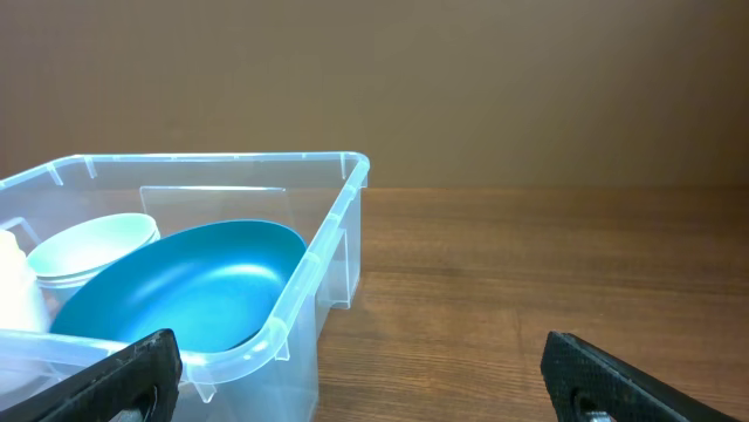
tool tip to the container at 204,189: 391mm.
the light blue bowl at 199,283 lateral side relative to the gripper: Left.
remaining fingertip advance to the light blue bowl at 199,283: 246mm.
